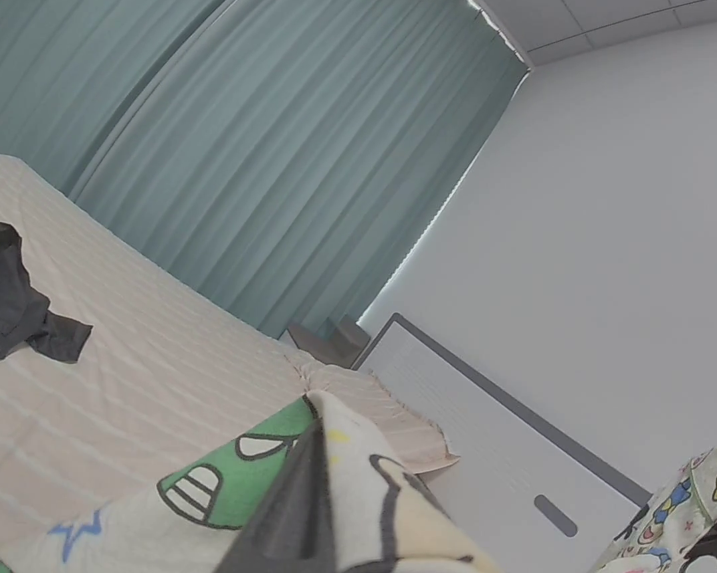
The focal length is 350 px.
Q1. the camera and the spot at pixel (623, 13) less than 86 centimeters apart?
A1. no

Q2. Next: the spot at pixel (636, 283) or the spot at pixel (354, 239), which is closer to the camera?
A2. The spot at pixel (636, 283), I think.

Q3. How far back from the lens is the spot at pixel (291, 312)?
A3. The spot at pixel (291, 312) sits about 202 centimeters away.

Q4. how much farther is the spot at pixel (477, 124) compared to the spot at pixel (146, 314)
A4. Looks like 114 centimeters.

